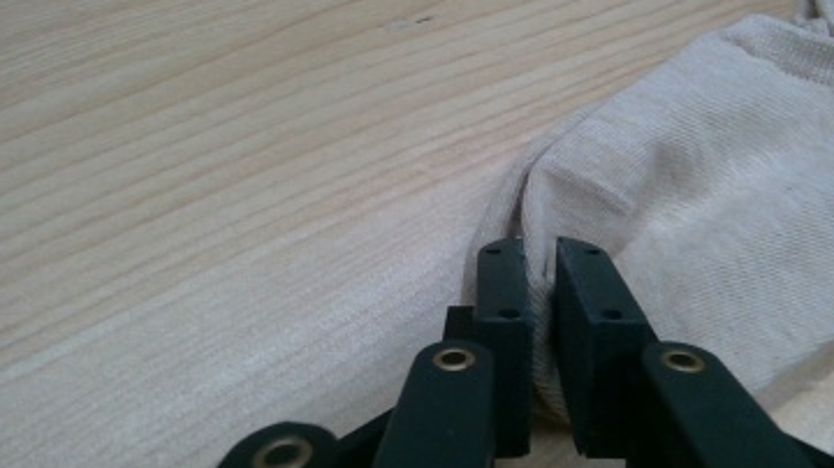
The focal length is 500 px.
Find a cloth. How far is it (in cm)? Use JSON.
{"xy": [765, 177], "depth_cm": 12.3}
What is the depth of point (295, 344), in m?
0.108
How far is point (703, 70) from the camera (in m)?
0.136
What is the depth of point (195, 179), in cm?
12.7
